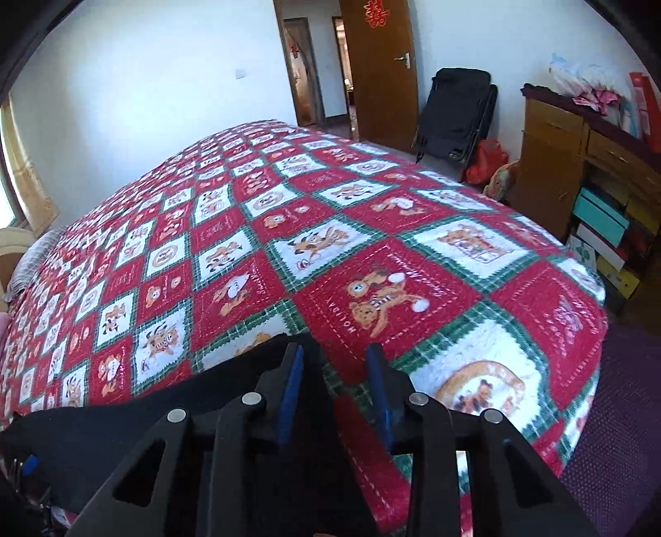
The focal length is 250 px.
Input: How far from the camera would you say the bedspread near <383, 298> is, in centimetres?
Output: 15.7 centimetres.
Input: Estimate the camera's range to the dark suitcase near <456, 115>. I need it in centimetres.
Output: It's roughly 135.6 centimetres from the lens.
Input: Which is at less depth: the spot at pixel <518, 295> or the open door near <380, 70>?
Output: The spot at pixel <518, 295>, I think.
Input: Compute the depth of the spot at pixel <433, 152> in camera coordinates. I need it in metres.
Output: Somewhere near 1.661 metres.
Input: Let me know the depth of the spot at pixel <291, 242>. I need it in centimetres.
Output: Somewhere near 25.7 centimetres.
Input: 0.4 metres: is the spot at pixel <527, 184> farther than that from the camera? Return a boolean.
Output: True
